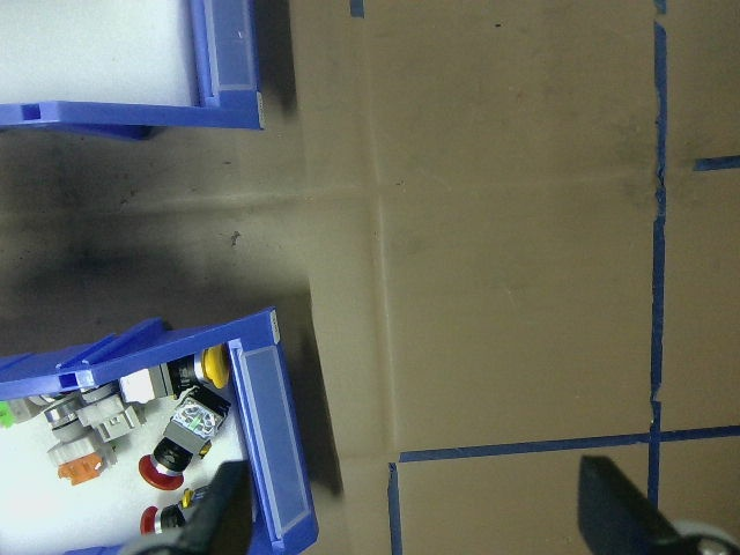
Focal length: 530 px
[request] What distance separates point [269, 437] from the camera?
Options: 14 cm | 23 cm | 60 cm | 37 cm
[reply] 37 cm
[request] Guess how far point [65, 69] is from the lens.
Options: 11 cm | 40 cm | 21 cm
[reply] 40 cm
[request] How far into the scene is point [407, 533], counting from the camera?
Options: 104 cm | 49 cm
[reply] 49 cm
[request] What distance separates point [242, 131] from the camera?
Options: 24 cm | 43 cm
[reply] 43 cm
